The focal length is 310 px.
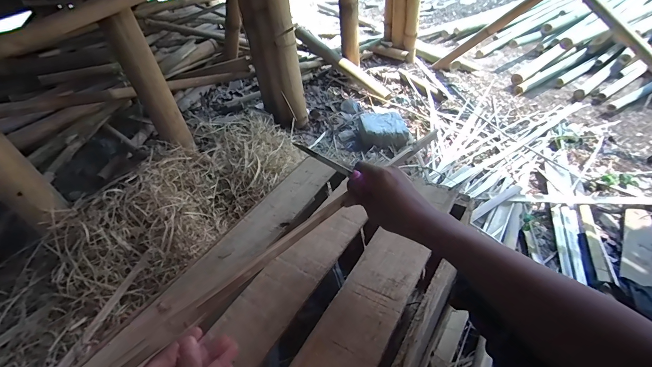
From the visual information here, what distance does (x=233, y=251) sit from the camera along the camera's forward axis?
1.759ft

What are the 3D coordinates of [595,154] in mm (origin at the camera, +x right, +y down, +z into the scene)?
(1140, -122, 1290)

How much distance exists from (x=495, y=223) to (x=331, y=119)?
0.895m

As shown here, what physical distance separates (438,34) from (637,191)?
6.238 feet

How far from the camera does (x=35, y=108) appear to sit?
3.301ft

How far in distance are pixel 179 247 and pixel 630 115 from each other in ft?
6.550

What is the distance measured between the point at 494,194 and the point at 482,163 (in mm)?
261

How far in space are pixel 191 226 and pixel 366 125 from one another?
2.761 feet

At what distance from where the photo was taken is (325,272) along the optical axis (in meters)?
0.477

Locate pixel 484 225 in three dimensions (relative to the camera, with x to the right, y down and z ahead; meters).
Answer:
(0.508, 0.135, 0.991)

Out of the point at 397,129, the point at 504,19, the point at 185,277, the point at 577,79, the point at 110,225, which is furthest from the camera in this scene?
the point at 577,79

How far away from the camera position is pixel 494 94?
1717 mm

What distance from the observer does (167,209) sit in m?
0.939

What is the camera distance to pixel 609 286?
799 mm

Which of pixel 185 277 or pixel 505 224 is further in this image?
pixel 505 224

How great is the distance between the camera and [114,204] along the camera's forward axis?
3.055ft

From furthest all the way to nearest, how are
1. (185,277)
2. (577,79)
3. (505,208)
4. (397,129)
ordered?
(577,79), (397,129), (505,208), (185,277)

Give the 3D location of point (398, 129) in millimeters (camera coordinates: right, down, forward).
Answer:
(320, -238, 1361)

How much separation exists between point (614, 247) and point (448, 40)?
6.603ft

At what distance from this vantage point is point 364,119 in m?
1.447

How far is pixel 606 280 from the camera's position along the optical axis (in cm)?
81.0

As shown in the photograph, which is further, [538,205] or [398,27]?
[398,27]
